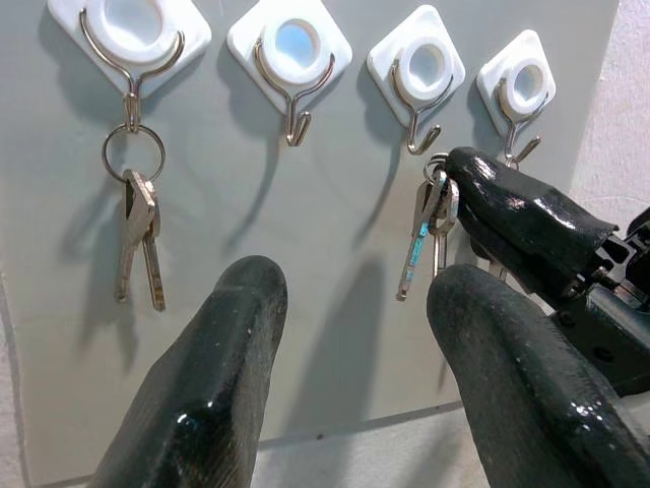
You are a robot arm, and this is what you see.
the point at x=136, y=45 depth (from camera) (m) = 0.15
farther from viewpoint the point at x=615, y=33 vs the point at x=72, y=367 = point at x=615, y=33
true distance the point at x=615, y=33 to the point at x=18, y=297 (m) = 0.33
measured depth of the point at x=436, y=379 (m) = 0.27
distance from camera to the point at x=18, y=297 (m) = 0.16
